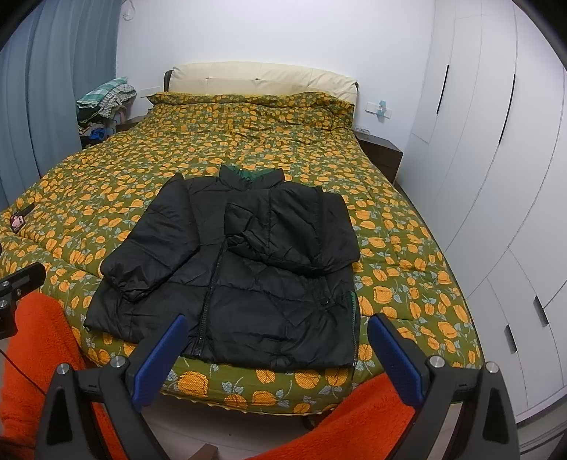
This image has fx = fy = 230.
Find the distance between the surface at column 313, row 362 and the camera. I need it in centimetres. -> 27.1 cm
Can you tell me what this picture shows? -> A bedroom where a dark puffer jacket lies on a bed with a green and yellow-orange patterned cover, with white wardrobe doors on the right, a blue-grey curtain on the left, and black and blue grippers with orange-red fabric around them in the foreground.
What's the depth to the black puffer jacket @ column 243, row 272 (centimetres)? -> 39.8 cm
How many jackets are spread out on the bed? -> Just one.
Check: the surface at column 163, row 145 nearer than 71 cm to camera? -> Nope
